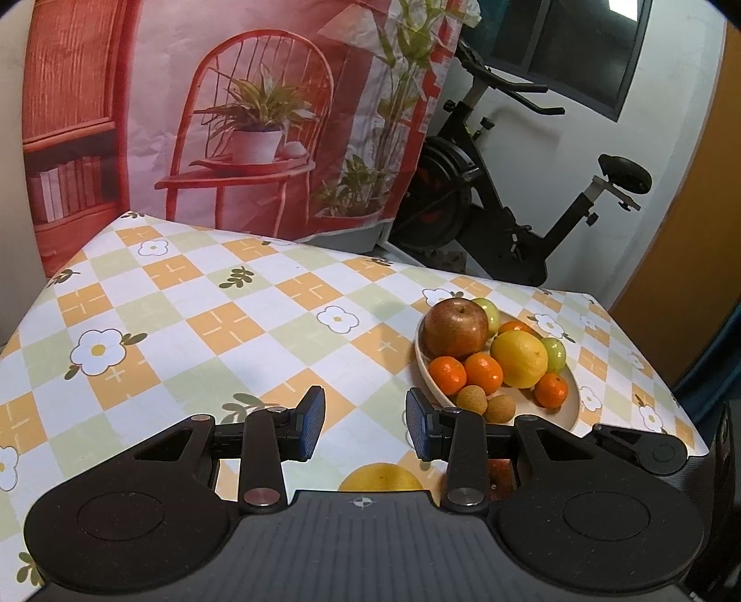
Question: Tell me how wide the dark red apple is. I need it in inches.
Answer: 2.5

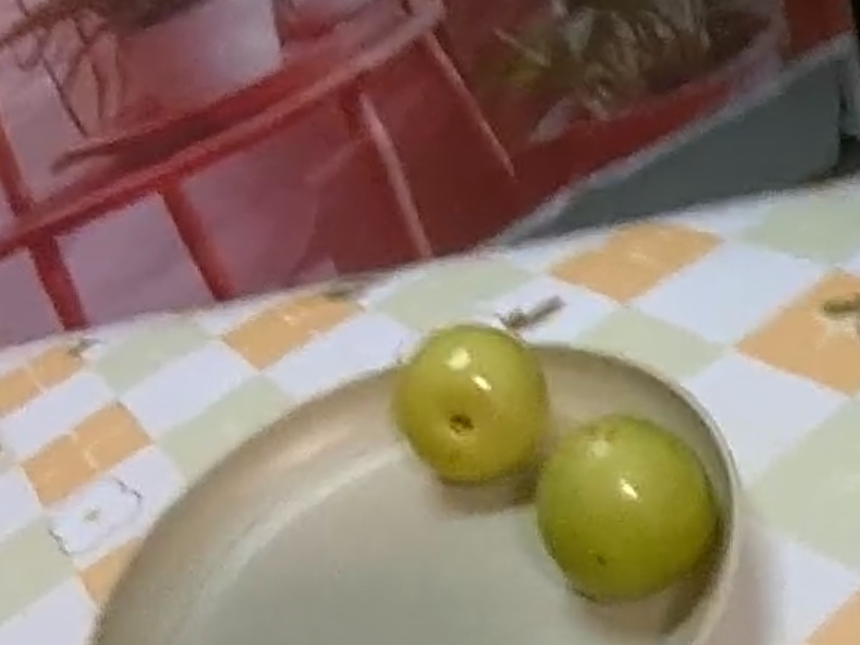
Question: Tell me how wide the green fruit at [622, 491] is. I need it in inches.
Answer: 1.7

